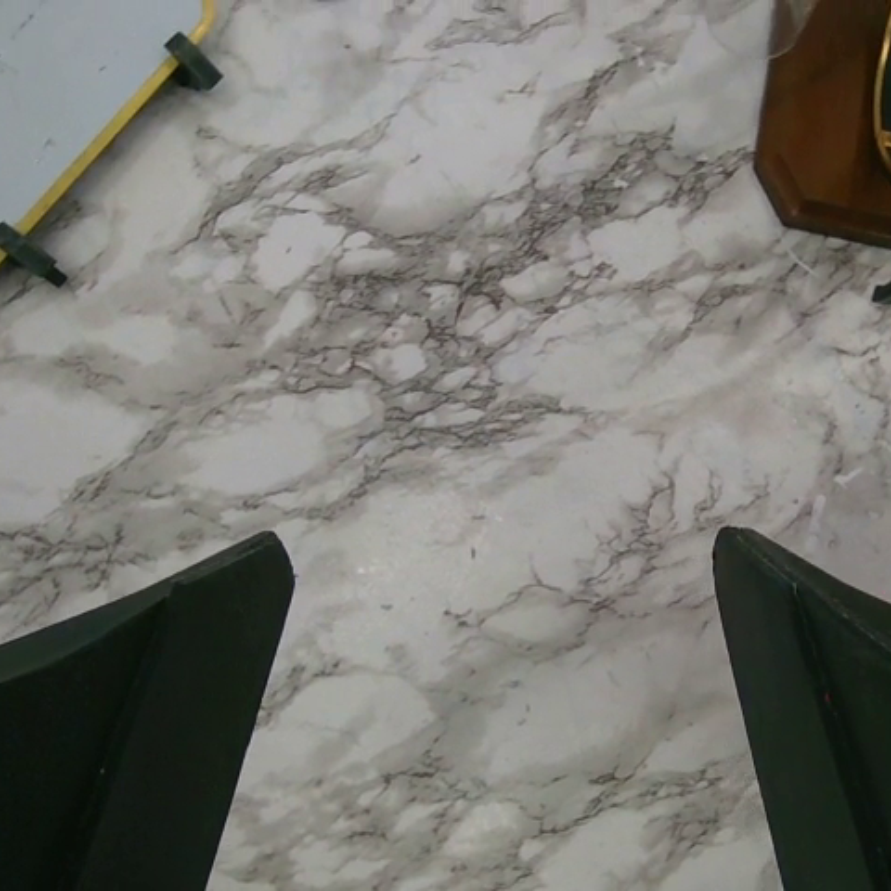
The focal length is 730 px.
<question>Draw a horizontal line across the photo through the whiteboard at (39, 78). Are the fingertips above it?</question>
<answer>No.</answer>
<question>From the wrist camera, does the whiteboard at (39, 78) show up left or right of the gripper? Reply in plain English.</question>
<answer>To reach the whiteboard at (39, 78), the hand has to go left.</answer>
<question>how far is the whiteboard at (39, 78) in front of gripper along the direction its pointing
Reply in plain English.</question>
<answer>The axial distance from the jaws to the whiteboard at (39, 78) is 33.1cm.</answer>
